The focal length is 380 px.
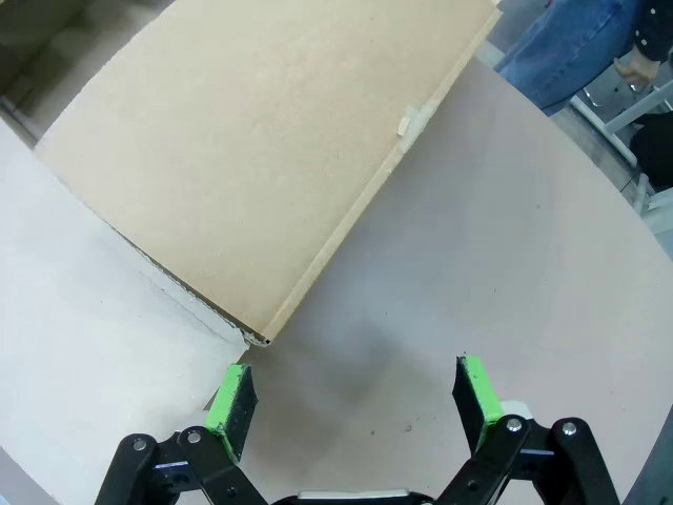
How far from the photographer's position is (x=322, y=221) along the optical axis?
152mm

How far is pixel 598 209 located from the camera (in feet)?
0.826

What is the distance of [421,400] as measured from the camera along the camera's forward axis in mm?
234

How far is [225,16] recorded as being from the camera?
0.536 ft

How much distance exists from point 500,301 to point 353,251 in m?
0.105

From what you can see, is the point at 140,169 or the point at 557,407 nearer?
the point at 140,169

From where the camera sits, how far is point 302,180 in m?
0.154

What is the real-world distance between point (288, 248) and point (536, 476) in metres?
0.119

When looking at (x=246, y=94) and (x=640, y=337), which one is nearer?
(x=246, y=94)

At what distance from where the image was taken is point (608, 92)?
1.166 metres

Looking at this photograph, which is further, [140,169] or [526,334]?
[526,334]

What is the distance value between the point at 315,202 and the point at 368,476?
0.600ft

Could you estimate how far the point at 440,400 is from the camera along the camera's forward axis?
0.233 meters

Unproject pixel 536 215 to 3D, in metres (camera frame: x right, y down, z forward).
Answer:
(0.151, -0.036, 0.252)

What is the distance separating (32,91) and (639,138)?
5.938 ft

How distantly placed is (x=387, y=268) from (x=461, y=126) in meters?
0.123

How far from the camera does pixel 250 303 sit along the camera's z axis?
145 mm

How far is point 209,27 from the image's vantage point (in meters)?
0.162

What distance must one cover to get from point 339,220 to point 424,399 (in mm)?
144

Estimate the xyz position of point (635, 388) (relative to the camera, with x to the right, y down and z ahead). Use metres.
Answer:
(0.247, 0.101, 0.228)

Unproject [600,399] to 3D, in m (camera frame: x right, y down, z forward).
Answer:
(0.206, 0.103, 0.229)
